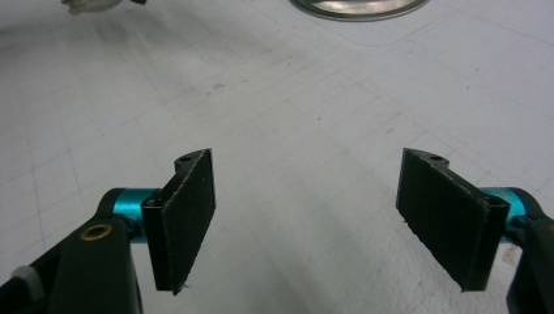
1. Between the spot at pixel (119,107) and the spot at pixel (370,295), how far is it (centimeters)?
21.1 centimeters.
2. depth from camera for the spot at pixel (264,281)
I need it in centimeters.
13.2 centimeters.
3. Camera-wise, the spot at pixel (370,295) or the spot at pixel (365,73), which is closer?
The spot at pixel (370,295).
